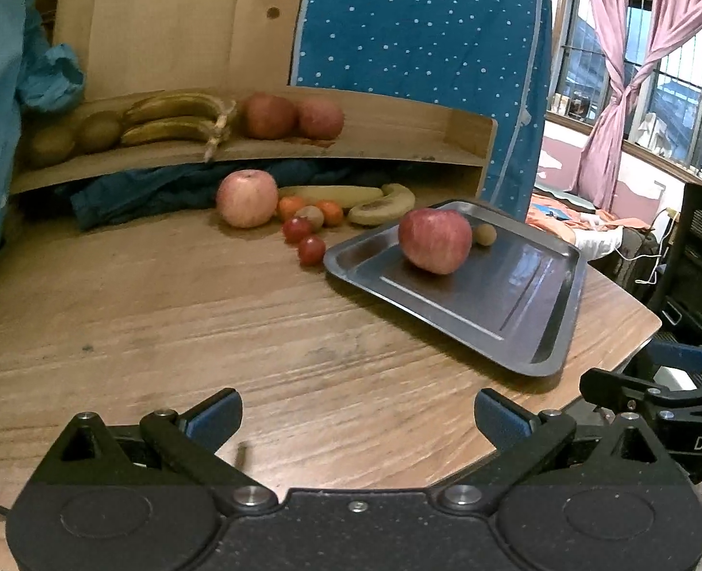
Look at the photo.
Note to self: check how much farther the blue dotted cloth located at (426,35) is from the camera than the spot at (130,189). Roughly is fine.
16cm
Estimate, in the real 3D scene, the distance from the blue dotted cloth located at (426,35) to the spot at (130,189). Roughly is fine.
49cm
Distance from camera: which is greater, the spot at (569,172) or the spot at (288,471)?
The spot at (569,172)
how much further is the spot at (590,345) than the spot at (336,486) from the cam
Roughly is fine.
11cm
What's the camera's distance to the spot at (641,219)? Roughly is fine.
182cm
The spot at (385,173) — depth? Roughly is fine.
49cm
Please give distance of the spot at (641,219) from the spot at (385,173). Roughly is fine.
234cm
